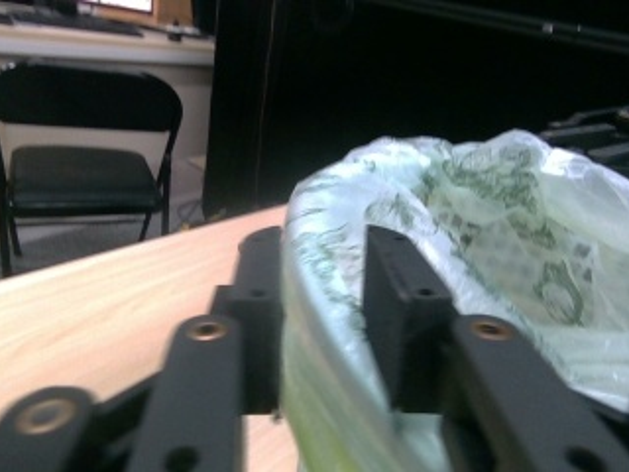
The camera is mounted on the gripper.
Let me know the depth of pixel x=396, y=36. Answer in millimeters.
1396 millimeters
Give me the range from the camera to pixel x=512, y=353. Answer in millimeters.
67 millimeters
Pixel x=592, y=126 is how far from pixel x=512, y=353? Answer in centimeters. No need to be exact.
29 centimeters
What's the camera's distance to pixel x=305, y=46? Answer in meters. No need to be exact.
1.63 meters
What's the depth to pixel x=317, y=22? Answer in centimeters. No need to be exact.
158 centimeters
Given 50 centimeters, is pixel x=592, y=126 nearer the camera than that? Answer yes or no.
Yes
